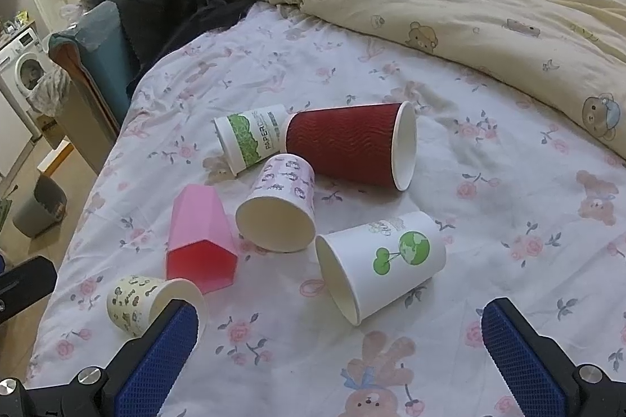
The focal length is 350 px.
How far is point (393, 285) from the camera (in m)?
0.230
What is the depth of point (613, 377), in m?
0.170
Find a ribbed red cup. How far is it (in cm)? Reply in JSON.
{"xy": [367, 145], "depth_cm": 30.3}
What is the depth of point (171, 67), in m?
0.608
